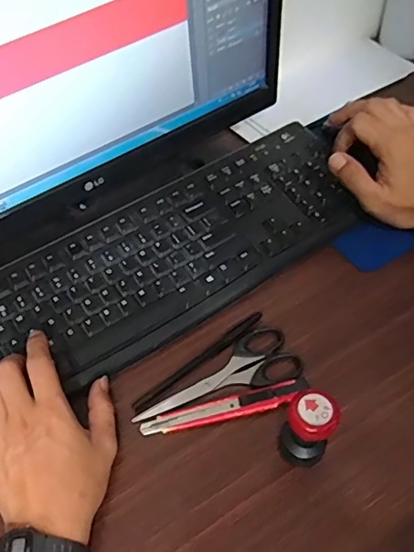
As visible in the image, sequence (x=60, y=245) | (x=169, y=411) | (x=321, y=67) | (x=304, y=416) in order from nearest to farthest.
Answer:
(x=304, y=416) → (x=169, y=411) → (x=60, y=245) → (x=321, y=67)

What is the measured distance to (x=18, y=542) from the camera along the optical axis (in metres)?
0.324

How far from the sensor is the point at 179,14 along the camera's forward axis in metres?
0.444

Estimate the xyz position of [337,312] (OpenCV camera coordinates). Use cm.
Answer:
(12.4, 3.6, 50.0)

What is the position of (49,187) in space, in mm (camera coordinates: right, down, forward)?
(-143, -80, 464)

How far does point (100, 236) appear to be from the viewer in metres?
0.518

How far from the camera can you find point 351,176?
517 millimetres

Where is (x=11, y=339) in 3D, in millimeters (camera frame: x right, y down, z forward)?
(-178, 58, 450)

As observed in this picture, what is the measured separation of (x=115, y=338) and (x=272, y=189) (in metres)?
0.236

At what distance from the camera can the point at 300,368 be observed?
1.490ft

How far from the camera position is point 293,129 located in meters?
0.618

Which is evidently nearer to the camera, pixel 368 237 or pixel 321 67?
pixel 368 237

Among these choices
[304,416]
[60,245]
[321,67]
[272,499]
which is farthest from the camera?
[321,67]

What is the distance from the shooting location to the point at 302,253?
0.527m

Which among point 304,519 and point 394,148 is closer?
point 304,519

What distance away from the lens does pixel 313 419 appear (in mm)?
353

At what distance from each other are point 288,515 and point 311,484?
0.031 metres

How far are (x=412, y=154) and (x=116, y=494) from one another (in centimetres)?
41.0

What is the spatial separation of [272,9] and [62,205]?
28.1 centimetres

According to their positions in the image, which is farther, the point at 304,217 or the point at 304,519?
the point at 304,217

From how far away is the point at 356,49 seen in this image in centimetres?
79.2

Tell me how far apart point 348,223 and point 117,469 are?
33.4 centimetres

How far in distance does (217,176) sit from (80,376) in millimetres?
264
